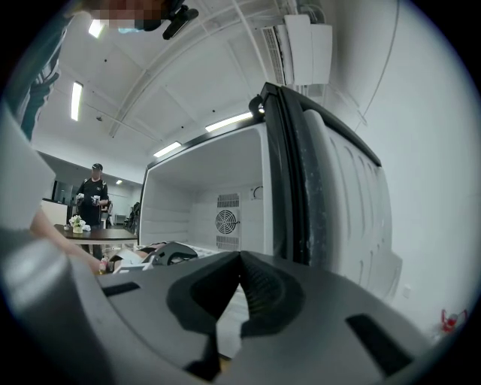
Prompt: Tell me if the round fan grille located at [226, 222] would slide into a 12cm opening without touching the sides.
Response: Yes.

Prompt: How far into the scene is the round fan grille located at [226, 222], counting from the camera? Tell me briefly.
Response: About 38.1cm.

